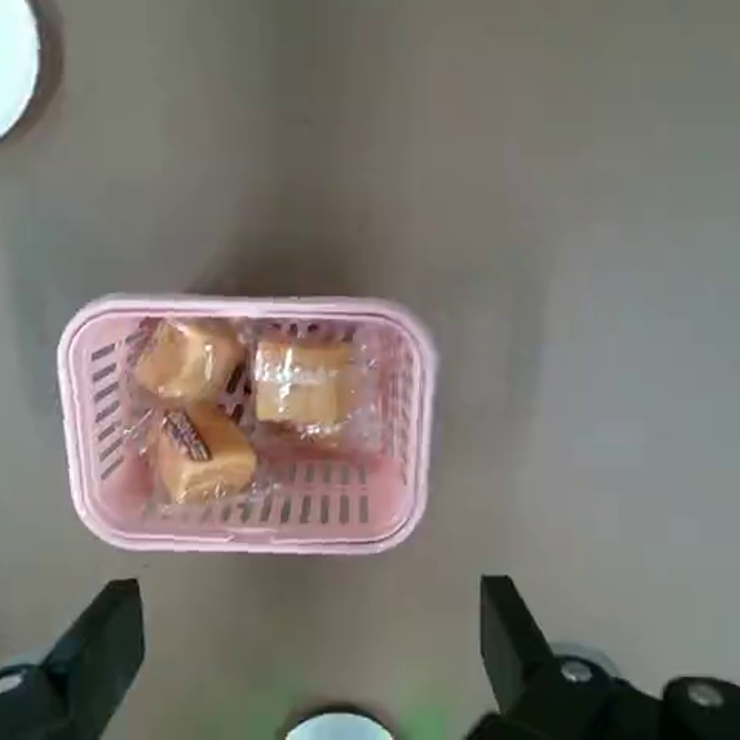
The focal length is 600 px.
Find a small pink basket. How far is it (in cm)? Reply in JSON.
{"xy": [338, 504], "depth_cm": 53.1}
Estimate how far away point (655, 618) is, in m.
0.658
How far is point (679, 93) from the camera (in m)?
0.521
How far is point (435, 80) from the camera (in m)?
0.520
